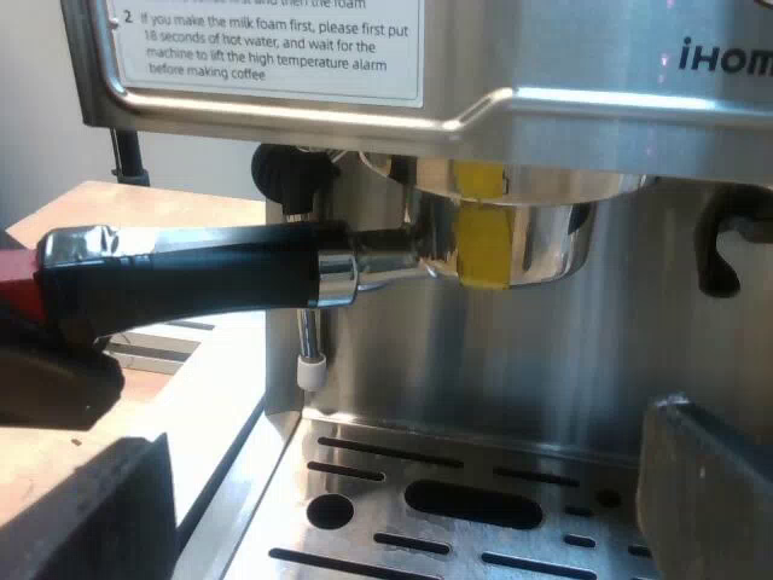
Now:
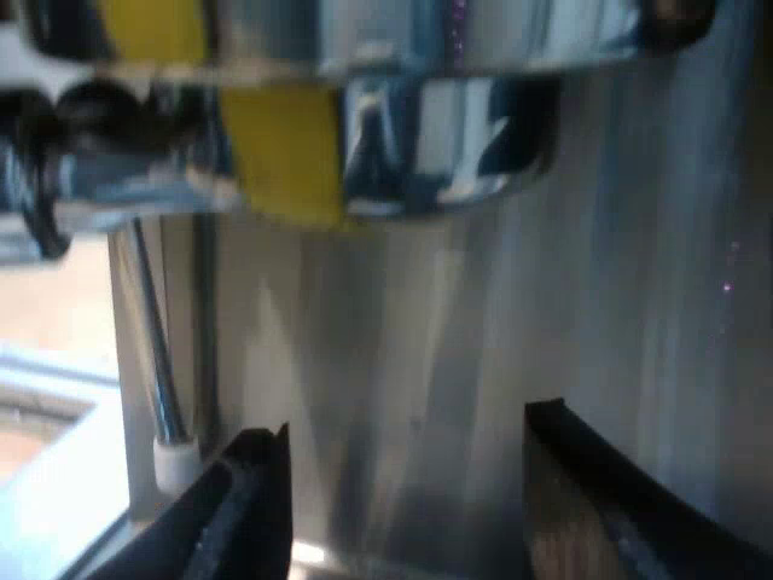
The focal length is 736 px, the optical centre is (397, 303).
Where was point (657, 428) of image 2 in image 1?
[626, 341]
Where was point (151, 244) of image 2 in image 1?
hidden
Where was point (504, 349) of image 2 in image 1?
[537, 298]
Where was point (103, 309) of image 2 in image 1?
hidden
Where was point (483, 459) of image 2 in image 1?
[519, 365]
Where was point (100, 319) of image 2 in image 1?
hidden
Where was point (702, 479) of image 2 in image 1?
[650, 370]
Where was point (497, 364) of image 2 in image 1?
[531, 306]
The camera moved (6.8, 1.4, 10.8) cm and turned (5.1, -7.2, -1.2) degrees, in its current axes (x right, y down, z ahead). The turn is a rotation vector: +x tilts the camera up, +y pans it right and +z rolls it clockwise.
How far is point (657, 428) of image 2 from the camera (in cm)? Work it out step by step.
In image 1: (626, 341)
Lens distortion: small
Corrected for the turn = (626, 341) rotated by (-5.1, 7.2, 1.2) degrees = (733, 417)
Parallax in x = 733 - 657 = 76 px
Pixels from centre = 733 - 397 = 336 px
Depth = (focal length * move right - pixels from centre * move ahead) / parallax = (736 * 6.8 - 336 * 10.8) / 76 = (5004.8 - 3628.8) / 76 = 1376 / 76 = 18.1 cm
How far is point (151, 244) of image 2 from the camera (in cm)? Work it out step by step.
In image 1: hidden, so can't triangulate
Depth by eye: about 19.9 cm
